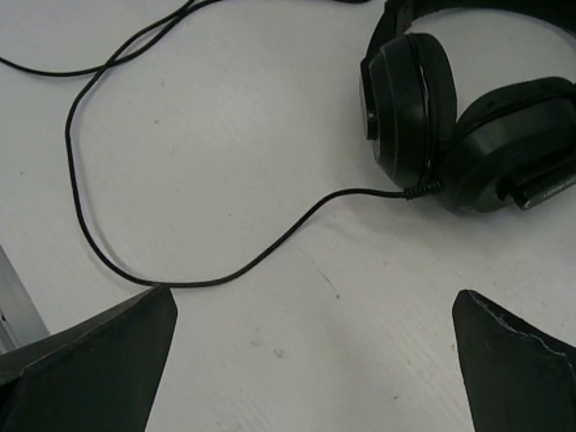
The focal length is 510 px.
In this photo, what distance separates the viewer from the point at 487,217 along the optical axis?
12.09 inches

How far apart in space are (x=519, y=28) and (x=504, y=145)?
155 millimetres

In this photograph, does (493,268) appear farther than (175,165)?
No

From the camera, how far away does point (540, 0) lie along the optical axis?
0.345 meters

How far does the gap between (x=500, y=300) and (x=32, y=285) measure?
29.6 centimetres

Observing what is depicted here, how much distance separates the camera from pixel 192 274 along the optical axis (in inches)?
12.90

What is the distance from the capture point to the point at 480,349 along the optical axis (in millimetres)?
121

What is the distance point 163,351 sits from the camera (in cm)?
14.3

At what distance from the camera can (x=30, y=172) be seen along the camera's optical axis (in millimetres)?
382

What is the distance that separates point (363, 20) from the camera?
1.259 feet

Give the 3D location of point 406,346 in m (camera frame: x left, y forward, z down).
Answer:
(-0.068, 0.286, 0.075)

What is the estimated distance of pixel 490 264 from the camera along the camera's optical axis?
0.295 metres

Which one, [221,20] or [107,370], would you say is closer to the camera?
[107,370]

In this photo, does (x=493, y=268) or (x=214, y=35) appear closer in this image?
(x=493, y=268)

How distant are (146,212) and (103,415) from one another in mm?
255

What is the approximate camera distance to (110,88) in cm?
39.9

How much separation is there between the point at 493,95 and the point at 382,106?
0.058 metres

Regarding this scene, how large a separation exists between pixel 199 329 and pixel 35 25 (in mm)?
297

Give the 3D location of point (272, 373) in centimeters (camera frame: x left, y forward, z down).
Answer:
(0.9, 29.4, 9.2)

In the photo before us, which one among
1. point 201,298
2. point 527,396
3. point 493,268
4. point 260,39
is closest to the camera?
point 527,396

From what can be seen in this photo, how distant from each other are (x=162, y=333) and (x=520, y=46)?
32.6 centimetres

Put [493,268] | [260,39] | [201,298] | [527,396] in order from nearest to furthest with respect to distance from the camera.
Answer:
[527,396] < [493,268] < [201,298] < [260,39]

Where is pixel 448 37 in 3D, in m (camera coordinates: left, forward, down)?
(-0.116, 0.365, -0.129)
